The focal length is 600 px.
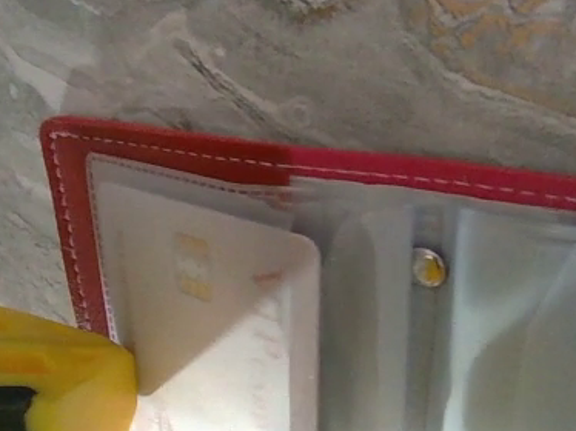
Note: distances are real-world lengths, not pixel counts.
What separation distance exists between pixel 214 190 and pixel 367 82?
3.3cm

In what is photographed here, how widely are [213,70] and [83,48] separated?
0.095 ft

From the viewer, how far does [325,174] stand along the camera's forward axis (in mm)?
95

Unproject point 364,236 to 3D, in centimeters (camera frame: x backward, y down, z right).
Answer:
(-9.4, 0.3, 1.2)

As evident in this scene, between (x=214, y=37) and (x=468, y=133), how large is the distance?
0.044m

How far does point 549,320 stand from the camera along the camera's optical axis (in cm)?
8.3

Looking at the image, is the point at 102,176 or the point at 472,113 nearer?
the point at 472,113

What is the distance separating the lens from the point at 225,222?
10.3cm

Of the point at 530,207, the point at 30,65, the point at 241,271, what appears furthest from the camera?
the point at 30,65

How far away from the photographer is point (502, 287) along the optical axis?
3.33 inches

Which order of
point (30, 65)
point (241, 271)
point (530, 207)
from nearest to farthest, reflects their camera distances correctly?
1. point (530, 207)
2. point (241, 271)
3. point (30, 65)

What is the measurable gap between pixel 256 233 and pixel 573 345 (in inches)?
2.03

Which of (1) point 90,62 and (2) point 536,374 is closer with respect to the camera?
(2) point 536,374

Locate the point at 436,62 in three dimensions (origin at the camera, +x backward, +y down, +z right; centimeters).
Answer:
(-8.3, -2.1, 2.0)

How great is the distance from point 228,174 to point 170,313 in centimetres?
3.1

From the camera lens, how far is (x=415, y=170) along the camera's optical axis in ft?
0.289

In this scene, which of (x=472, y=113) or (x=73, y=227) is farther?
(x=73, y=227)

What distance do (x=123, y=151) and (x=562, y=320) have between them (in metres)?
0.082

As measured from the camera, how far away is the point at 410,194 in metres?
0.089

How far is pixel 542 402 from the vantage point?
8.7cm

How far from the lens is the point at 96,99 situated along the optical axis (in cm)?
11.7

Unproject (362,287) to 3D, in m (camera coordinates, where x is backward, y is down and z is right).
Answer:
(-0.096, 0.012, 0.012)

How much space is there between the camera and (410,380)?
96 millimetres
